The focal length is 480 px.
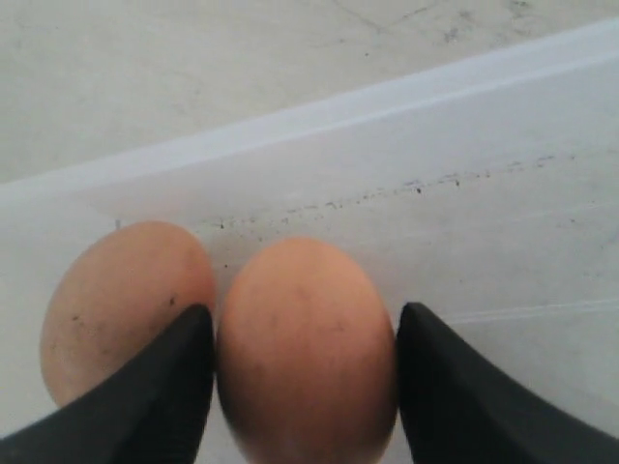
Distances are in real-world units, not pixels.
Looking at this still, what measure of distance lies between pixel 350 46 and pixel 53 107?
12.3cm

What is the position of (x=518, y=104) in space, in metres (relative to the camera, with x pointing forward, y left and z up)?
(0.132, -0.058, 0.029)

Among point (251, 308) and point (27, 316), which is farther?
point (27, 316)

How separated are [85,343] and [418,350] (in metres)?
0.075

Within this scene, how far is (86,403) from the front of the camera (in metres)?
0.074

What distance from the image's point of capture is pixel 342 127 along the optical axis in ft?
0.488

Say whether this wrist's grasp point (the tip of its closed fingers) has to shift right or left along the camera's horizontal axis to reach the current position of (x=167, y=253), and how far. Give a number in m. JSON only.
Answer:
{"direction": "left", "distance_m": 0.034}

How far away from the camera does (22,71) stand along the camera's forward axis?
203mm

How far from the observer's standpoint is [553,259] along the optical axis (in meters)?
0.123

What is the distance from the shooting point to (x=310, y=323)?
99mm

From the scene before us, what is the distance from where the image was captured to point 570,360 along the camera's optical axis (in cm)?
11.8

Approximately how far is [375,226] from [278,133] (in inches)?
1.78

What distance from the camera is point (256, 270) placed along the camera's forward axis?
0.111m

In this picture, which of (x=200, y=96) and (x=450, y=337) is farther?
(x=200, y=96)

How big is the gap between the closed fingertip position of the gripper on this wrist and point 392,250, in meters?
0.037

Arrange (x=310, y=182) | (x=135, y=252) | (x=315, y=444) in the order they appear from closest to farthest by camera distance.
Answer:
(x=315, y=444), (x=135, y=252), (x=310, y=182)

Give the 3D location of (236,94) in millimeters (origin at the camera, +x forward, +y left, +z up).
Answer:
(164, 25, 40)

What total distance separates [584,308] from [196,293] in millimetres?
96

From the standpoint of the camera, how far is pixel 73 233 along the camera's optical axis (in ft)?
0.588

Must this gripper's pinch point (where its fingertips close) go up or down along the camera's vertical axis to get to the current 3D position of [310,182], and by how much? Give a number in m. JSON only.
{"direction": "up", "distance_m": 0.041}

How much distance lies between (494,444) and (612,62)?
10.7 centimetres

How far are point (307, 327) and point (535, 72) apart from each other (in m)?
0.094

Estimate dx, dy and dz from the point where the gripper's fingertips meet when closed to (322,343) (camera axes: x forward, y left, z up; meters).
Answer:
(-0.023, -0.004, 0.005)

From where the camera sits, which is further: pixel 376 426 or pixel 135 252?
pixel 135 252

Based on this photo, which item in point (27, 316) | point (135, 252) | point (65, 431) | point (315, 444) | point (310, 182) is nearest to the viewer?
point (65, 431)

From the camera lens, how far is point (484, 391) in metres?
0.081

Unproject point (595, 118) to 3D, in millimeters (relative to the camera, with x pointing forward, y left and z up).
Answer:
(125, -75, 24)
